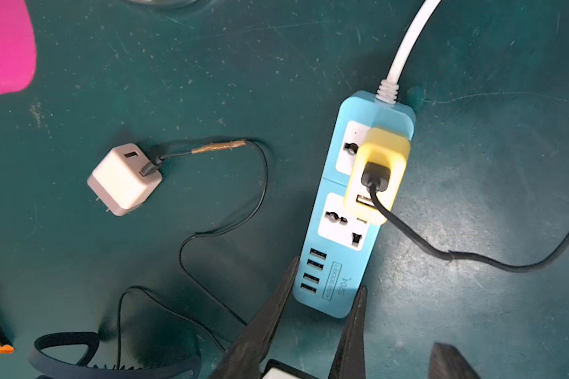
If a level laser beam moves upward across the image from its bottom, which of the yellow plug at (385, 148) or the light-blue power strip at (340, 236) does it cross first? The light-blue power strip
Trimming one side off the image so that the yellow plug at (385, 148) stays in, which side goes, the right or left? Left
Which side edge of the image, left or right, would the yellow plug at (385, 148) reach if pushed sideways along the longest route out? Left
